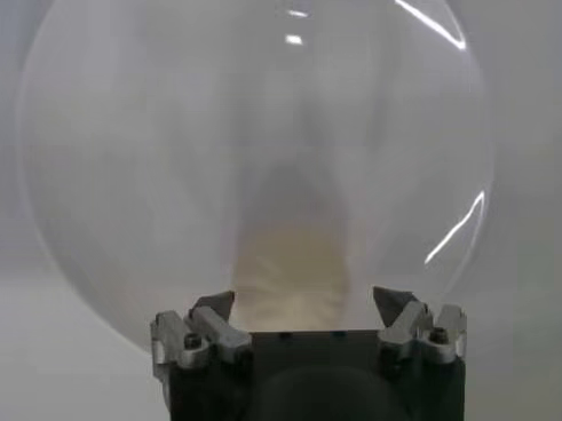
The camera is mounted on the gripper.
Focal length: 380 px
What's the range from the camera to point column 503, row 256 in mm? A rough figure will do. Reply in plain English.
About 306 millimetres from the camera.
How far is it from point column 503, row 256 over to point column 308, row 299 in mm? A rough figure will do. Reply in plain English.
Roughly 171 millimetres.
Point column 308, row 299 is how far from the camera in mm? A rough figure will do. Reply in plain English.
Close to 273 millimetres.
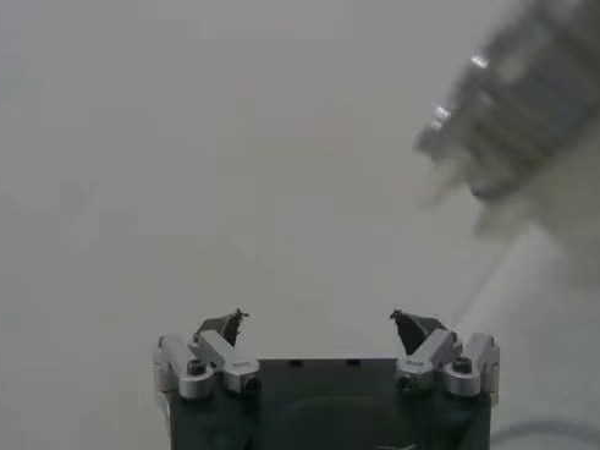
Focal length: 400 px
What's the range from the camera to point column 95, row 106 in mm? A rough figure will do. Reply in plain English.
About 631 millimetres from the camera.
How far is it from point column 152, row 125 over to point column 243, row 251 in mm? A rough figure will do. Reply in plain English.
Roughly 246 millimetres.
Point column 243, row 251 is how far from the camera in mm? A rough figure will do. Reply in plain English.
Close to 622 millimetres.
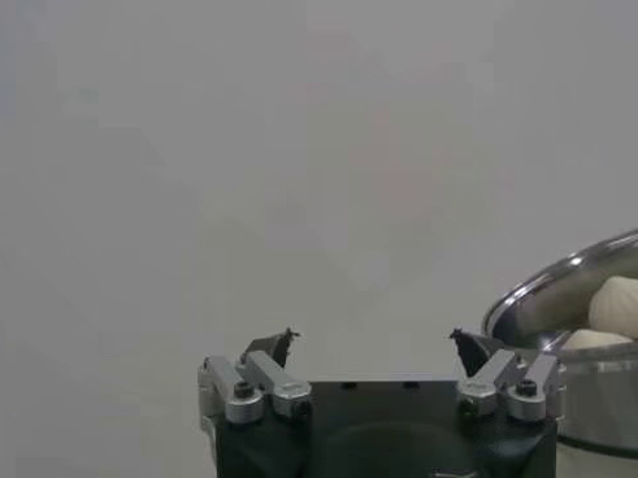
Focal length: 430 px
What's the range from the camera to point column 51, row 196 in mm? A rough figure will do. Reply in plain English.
About 610 millimetres from the camera.
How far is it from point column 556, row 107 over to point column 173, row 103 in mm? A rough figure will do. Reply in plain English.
Roughly 569 millimetres.
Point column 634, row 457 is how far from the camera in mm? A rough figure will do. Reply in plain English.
Close to 259 millimetres.
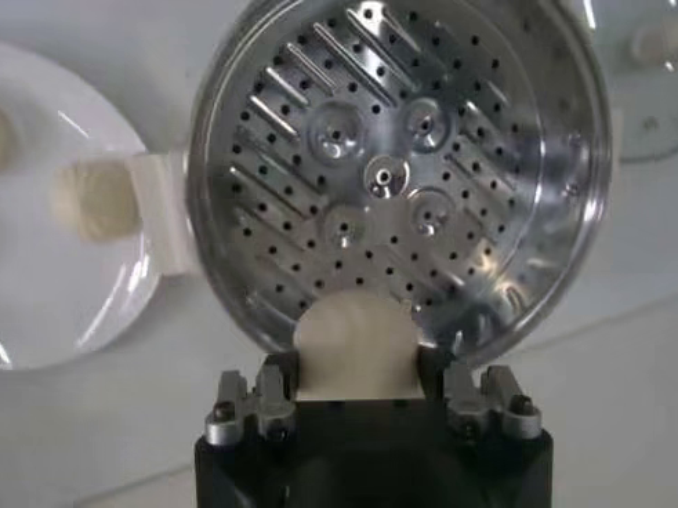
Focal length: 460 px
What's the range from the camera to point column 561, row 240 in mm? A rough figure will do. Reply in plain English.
About 356 millimetres from the camera.
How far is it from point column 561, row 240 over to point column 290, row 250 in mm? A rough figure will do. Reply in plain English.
Roughly 216 millimetres.
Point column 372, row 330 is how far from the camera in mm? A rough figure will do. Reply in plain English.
Close to 225 millimetres.
